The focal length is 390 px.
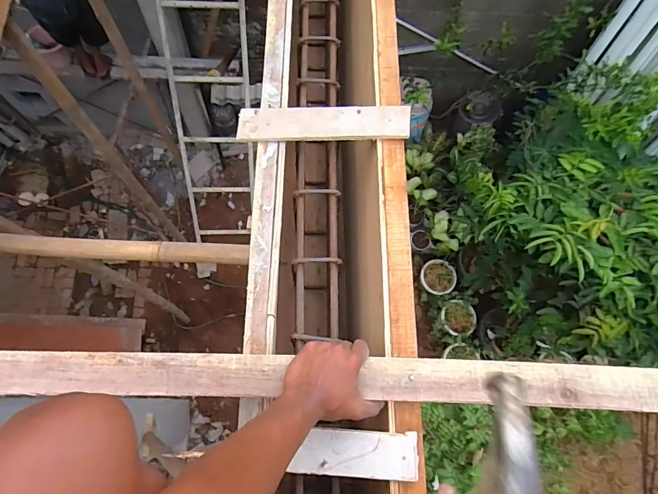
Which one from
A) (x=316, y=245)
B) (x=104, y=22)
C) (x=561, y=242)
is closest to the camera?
(x=316, y=245)

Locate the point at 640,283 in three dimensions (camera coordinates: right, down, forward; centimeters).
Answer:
(142.4, 16.9, 190.2)

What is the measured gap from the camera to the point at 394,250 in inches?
26.00

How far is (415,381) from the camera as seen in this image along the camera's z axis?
568 millimetres

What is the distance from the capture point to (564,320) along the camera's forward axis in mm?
2368

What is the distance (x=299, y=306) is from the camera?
70.3 cm

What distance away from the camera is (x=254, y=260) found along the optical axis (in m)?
0.67

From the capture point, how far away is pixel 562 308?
2.30 m

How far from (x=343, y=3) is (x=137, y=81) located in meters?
1.75

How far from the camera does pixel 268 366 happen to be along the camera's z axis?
55.7 centimetres

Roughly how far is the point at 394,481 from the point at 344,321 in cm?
54.4

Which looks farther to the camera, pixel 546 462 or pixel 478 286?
pixel 478 286

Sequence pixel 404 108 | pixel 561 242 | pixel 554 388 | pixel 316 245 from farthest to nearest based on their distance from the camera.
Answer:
pixel 561 242
pixel 316 245
pixel 404 108
pixel 554 388

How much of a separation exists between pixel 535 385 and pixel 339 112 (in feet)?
1.78

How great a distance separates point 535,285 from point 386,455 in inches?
80.91

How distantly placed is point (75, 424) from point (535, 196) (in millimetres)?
2177

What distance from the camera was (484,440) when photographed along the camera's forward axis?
5.958 ft

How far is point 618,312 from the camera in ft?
6.63

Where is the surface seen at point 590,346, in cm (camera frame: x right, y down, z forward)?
(138.8, 53.0, 219.6)

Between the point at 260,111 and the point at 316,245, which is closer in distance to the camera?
the point at 260,111

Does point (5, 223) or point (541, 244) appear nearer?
point (5, 223)

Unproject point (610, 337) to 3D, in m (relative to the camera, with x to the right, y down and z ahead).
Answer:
(1.428, 0.461, 2.103)
